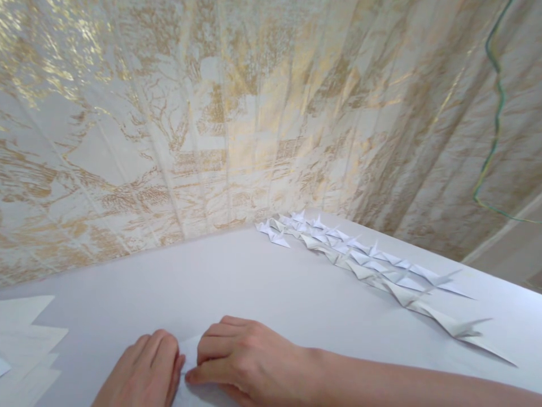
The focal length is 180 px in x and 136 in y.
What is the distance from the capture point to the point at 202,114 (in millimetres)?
290

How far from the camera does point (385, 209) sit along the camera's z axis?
1.024 m

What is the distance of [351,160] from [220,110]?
518mm

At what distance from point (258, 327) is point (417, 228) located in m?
0.997

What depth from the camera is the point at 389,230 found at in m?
1.042

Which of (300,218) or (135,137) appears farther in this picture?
(300,218)

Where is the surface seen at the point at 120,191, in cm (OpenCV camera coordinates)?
(-26.7, -2.8, 27.2)

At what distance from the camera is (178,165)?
0.309m

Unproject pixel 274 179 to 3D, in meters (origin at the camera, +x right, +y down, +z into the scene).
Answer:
(0.006, -0.089, 0.501)

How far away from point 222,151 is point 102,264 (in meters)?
0.429

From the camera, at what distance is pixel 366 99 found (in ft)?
1.879

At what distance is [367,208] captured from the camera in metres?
0.980

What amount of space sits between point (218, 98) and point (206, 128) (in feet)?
0.204

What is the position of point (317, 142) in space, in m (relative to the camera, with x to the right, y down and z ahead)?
(0.122, -0.223, 0.530)

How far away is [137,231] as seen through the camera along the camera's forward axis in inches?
13.34

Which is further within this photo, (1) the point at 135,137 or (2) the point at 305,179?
(2) the point at 305,179

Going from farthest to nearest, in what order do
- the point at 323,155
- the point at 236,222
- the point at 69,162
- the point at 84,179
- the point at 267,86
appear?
the point at 323,155
the point at 236,222
the point at 267,86
the point at 84,179
the point at 69,162

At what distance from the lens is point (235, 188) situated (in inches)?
16.95

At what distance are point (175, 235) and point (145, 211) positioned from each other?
124 millimetres

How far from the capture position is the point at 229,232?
51.1 cm

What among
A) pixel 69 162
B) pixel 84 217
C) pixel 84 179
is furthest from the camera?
pixel 84 217

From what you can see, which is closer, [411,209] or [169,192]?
[169,192]

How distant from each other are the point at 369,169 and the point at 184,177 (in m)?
0.673
